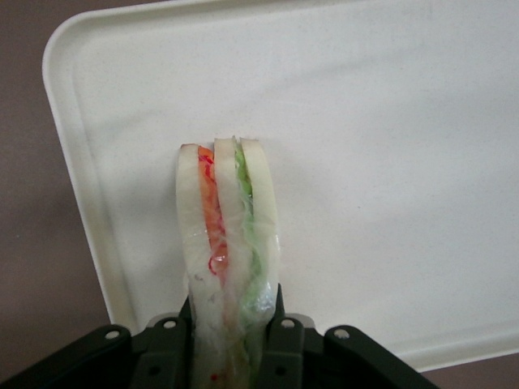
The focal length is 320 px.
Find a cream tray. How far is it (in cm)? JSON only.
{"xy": [389, 146], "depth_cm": 21.1}
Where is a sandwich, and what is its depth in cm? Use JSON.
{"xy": [229, 244], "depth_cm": 15.0}
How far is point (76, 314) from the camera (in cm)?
21.4
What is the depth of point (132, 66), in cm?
18.7
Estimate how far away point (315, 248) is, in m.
0.22
